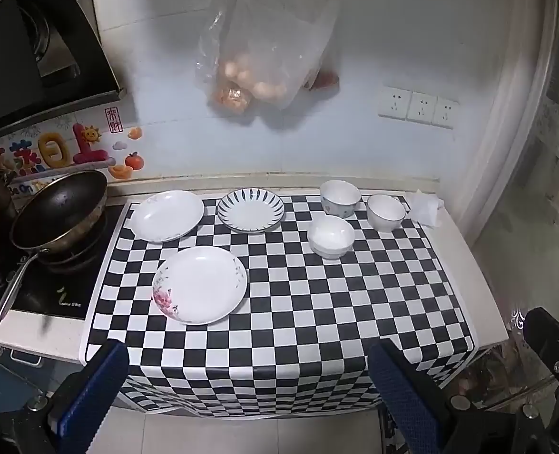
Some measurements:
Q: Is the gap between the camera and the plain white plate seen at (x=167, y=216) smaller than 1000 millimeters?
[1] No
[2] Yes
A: [2]
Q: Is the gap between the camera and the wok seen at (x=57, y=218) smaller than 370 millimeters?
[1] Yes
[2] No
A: [2]
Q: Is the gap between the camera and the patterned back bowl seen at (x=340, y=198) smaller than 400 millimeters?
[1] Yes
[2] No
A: [2]
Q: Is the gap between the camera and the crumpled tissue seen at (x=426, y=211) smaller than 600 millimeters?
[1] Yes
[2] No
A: [2]
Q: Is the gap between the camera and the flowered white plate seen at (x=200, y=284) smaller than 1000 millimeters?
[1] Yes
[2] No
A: [1]
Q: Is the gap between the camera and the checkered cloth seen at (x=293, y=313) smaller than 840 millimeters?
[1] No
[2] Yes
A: [2]
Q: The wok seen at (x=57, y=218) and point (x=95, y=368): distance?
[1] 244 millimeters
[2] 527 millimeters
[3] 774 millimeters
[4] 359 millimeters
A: [3]
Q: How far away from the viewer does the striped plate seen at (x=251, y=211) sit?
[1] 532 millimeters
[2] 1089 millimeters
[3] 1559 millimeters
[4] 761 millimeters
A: [4]
